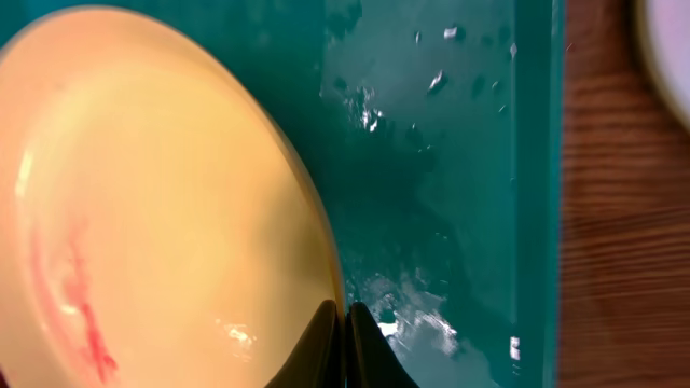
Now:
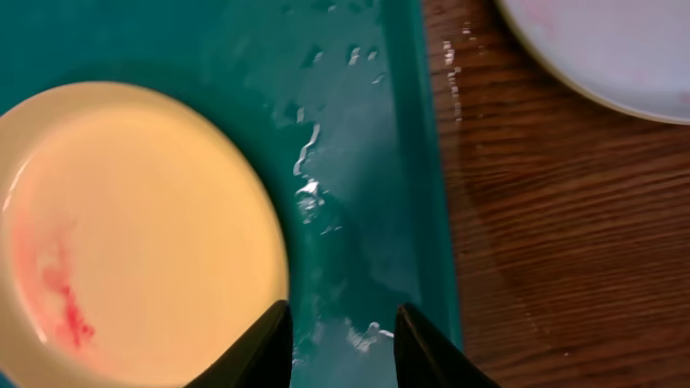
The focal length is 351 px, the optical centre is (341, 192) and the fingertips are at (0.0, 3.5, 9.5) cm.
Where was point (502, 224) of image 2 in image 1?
[605, 258]
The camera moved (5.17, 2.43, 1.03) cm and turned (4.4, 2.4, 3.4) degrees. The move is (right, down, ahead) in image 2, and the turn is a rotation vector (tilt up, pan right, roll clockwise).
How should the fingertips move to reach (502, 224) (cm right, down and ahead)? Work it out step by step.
Same point in image 1: (605, 258)
Lens distortion: small
Corrected for the turn = (605, 258) rotated by (-4.4, -2.4, -3.4) degrees = (591, 269)
Shift in x = 591 − 502 = 89 px
Pixels from centre = 591 − 341 = 250 px
Depth = (focal length × move right − pixels from centre × move ahead) / shift = (351 × 5.17 − 250 × 1.03) / 89 = (1814.67 − 257.5) / 89 = 1557.17 / 89 = 17.5 cm
Right of the camera = (x − centre x) × depth / focal length = (502 − 341) × 17.5 / 351 = 8.0 cm
Down from the camera = (y − centre y) × depth / focal length = (224 − 192) × 17.5 / 351 = 1.6 cm
Offset = (right, down, depth) − fingertips = (8.0, 1.6, 17.5) − (0.0, 3.5, 9.5) = (8.0, -1.9, 8.0) cm
Between the fingers? no
